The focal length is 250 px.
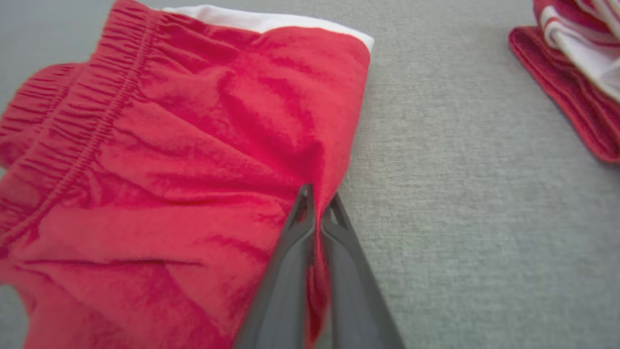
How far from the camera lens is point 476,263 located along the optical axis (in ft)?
0.298

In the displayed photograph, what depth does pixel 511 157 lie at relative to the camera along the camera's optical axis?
11.3 cm

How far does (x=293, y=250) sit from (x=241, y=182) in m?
0.048

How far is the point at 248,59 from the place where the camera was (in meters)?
0.142

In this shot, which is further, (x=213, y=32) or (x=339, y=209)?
(x=213, y=32)

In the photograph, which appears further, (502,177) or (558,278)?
(502,177)

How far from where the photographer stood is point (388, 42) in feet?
0.563

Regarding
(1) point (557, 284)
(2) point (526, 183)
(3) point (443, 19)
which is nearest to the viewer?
(1) point (557, 284)

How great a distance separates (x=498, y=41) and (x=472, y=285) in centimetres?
16.6

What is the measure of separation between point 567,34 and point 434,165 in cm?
10.8

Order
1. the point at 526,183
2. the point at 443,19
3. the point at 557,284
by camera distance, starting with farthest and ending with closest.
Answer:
the point at 443,19 > the point at 526,183 > the point at 557,284

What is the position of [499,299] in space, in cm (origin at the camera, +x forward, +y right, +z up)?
(8.4, 6.4, -4.2)

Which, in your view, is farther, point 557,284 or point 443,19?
point 443,19

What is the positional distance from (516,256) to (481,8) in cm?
20.5

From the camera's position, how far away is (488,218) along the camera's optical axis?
3.90 inches

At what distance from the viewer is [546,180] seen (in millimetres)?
106

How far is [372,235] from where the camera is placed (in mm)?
99

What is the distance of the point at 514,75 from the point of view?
14.3cm

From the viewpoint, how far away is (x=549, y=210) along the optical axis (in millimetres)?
99

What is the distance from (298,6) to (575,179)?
230 mm

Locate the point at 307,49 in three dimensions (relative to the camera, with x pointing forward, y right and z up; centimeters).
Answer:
(13.0, -0.1, 6.5)

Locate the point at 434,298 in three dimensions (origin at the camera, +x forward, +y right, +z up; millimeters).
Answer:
(87, 43, -43)

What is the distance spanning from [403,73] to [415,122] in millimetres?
40
